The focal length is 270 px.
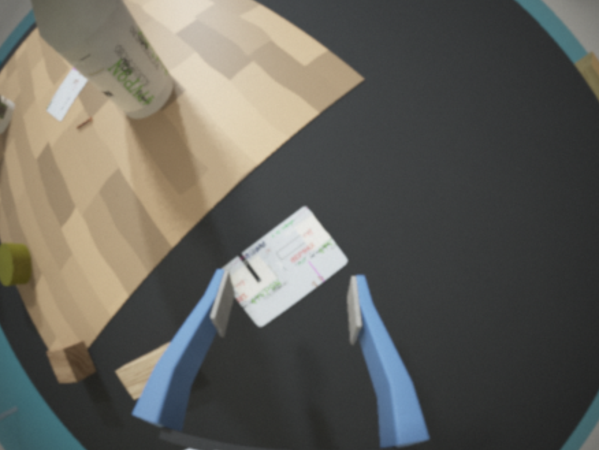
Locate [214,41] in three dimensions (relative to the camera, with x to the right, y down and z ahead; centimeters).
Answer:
(-8.9, -18.5, 21.5)

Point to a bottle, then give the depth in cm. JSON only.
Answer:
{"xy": [100, 34], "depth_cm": 10.3}

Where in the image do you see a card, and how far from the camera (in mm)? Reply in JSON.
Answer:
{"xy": [283, 266], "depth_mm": 198}

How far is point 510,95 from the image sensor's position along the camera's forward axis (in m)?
0.220

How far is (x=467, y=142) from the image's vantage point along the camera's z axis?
21.2 cm

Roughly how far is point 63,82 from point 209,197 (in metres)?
0.284

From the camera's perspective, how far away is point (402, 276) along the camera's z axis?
0.199 m

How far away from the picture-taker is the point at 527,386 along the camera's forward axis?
18.9 cm

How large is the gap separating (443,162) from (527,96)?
19.4cm

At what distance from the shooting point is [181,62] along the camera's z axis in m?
0.213

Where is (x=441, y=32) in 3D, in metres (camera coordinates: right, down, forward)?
(0.166, -0.230, 0.225)

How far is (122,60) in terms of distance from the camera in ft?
0.441

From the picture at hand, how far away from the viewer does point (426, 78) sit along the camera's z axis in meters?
0.217

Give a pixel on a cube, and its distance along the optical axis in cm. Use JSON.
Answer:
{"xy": [71, 363], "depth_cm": 15.7}

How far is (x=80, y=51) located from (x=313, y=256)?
225 millimetres

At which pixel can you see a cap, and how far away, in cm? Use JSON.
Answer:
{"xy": [17, 264], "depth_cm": 16.7}

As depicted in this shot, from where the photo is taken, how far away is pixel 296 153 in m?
0.207

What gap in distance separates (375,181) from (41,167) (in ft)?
1.196
